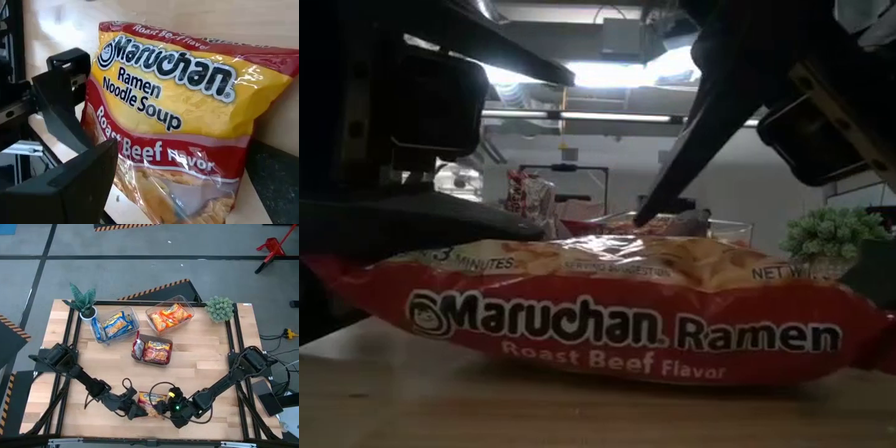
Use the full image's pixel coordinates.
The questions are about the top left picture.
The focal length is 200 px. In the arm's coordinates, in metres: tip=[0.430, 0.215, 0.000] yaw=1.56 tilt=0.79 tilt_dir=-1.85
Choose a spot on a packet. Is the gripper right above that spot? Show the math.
Packet: at (171, 118)
Where the gripper would land: (186, 145)
Offset right in the image: about 0.003 m
Offset up in the image: about 0.017 m
Image right, in the arm's axes = (cos(yaw), sin(yaw)) = (cos(1.56), sin(1.56)) = (0.011, 1.000)
Image up, in the arm's axes = (-sin(yaw), cos(yaw)) = (-1.000, 0.011)
Move = offset right * image right + offset up * image up = 0.003 * (0.011, 1.000) + 0.017 * (-1.000, 0.011) = (-0.017, 0.003) m
New position = tip + move = (0.430, 0.215) + (-0.017, 0.003) = (0.413, 0.218) m
Distance to move = sqrt((-0.017)^2 + 0.003^2) = 0.017 m
Lined up (within 0.02 m)? 0.017 < 0.02, so yes
